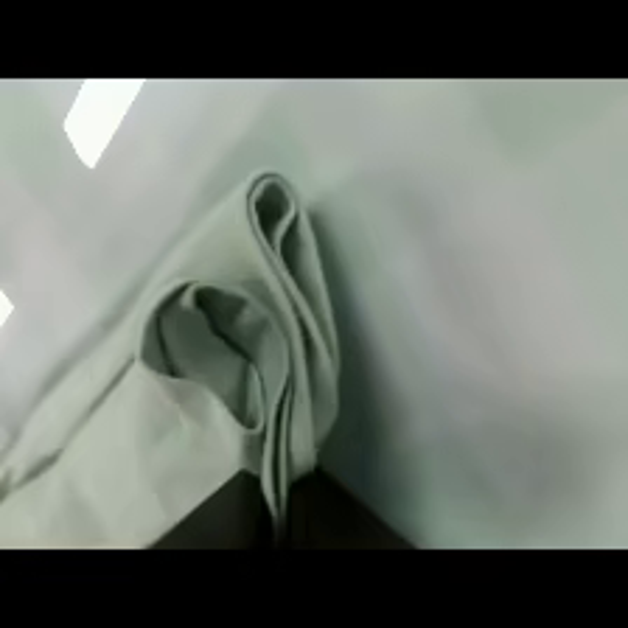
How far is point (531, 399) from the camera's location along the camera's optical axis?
0.450 ft

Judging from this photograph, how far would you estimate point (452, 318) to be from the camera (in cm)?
14.3

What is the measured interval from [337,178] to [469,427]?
2.59 inches

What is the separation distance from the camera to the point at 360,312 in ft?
0.525

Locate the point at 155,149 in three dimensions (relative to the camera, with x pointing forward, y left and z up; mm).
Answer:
(188, 34, 59)

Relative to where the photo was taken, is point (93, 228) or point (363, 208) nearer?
point (363, 208)

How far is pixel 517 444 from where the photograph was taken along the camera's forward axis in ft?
0.468

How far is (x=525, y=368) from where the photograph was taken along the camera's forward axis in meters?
0.135

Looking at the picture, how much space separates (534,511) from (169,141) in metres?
0.136

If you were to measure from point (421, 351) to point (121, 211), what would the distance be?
114 mm

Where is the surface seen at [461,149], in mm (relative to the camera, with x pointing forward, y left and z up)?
(127, -37, 39)

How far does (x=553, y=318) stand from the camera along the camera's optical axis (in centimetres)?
12.7

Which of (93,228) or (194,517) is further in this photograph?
(93,228)

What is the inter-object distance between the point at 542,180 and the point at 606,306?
26 millimetres

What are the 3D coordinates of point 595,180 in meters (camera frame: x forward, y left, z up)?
(0.113, -0.056, 0.029)

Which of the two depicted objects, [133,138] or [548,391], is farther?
[133,138]

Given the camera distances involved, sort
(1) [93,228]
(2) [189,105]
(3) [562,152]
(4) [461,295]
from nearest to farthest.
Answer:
(3) [562,152], (4) [461,295], (2) [189,105], (1) [93,228]

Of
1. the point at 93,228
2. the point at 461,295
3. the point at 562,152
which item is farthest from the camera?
the point at 93,228

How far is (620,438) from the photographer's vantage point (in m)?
0.127

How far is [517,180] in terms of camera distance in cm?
12.1

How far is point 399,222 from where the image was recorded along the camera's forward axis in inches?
5.62

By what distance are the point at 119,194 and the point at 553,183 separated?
0.452ft
